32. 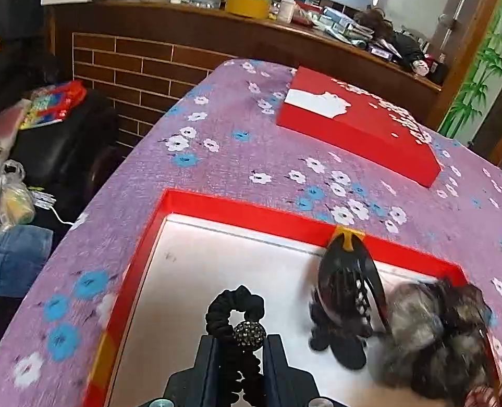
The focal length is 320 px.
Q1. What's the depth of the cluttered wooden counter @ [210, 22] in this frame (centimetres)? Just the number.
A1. 71.1

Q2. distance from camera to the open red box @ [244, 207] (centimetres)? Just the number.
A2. 22.3

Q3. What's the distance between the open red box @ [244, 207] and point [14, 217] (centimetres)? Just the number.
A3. 63.6

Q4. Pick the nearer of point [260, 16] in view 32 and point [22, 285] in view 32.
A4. point [22, 285] in view 32

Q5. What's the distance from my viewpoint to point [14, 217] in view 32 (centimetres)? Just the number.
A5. 58.1

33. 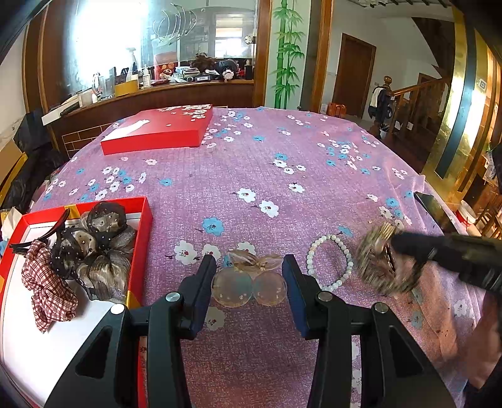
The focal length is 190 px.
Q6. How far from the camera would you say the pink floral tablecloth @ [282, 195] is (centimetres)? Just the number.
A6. 25.4

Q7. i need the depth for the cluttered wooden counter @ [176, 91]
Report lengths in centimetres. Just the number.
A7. 60.5

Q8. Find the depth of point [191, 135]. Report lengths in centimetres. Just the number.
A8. 33.8

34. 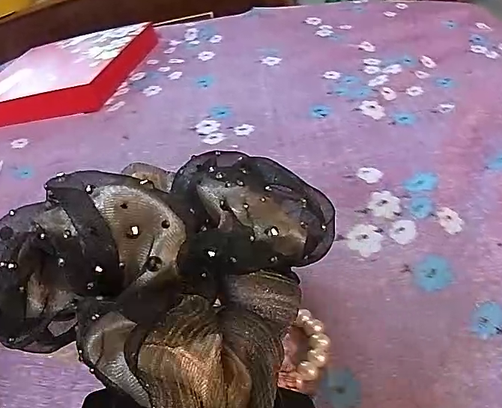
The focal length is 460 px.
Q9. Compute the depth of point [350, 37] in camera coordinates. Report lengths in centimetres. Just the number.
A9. 56.3

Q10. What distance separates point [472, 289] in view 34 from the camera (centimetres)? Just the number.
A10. 23.2

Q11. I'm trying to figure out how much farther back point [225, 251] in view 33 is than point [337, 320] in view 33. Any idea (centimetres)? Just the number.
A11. 12.3

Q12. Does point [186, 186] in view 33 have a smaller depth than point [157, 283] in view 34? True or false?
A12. False.

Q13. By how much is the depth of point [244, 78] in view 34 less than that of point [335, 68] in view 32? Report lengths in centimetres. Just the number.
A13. 22.9

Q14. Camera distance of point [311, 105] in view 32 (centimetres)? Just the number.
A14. 41.1

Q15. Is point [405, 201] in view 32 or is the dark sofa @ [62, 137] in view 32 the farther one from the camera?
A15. dark sofa @ [62, 137] in view 32

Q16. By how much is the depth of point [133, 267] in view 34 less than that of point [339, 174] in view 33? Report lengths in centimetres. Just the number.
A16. 21.2

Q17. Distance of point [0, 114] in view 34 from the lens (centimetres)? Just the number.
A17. 52.0

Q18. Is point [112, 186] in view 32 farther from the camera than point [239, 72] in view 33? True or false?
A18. False.

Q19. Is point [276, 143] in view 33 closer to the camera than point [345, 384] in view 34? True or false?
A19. False.

